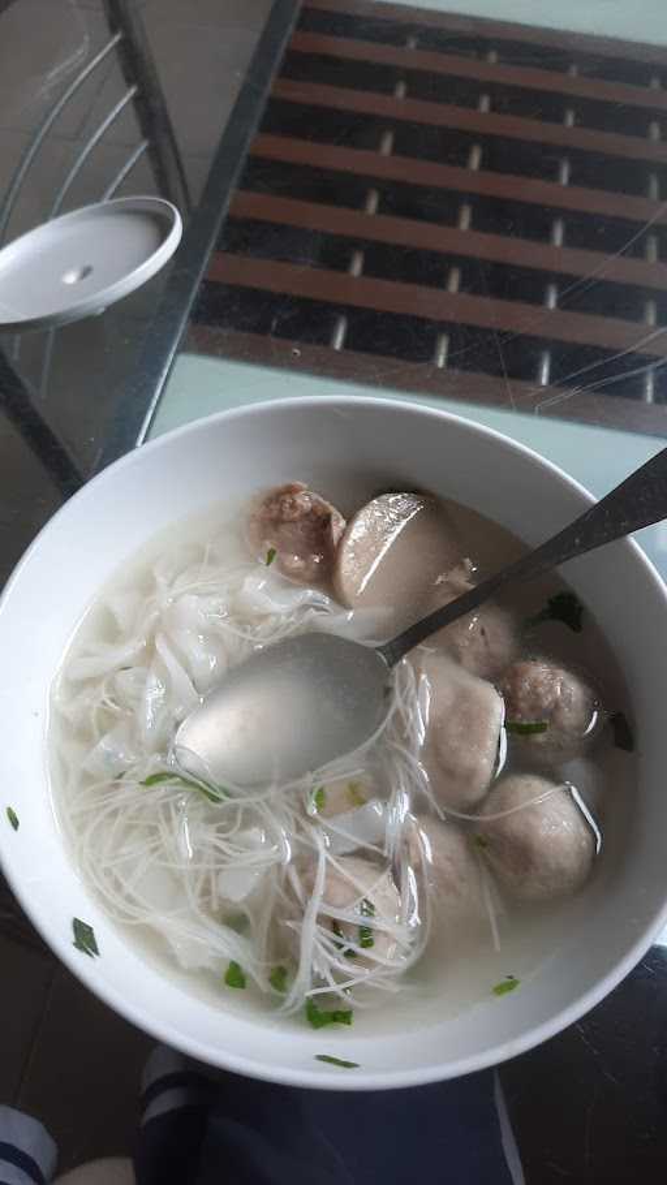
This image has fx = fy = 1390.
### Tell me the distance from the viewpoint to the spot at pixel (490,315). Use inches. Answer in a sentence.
From the viewpoint of this photo, the spot at pixel (490,315) is 19 in away.

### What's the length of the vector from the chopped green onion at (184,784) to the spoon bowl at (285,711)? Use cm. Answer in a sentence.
distance from the chopped green onion at (184,784) to the spoon bowl at (285,711) is roughly 3 cm

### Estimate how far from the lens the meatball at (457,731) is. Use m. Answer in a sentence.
The distance between the lens and the meatball at (457,731) is 0.38 m.

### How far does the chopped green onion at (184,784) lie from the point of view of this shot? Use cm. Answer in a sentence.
Measured from the camera, the chopped green onion at (184,784) is 39 cm away.

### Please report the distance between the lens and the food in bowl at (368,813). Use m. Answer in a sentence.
The estimated depth of the food in bowl at (368,813) from the camera is 0.38 m.

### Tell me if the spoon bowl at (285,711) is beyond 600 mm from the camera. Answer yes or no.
no

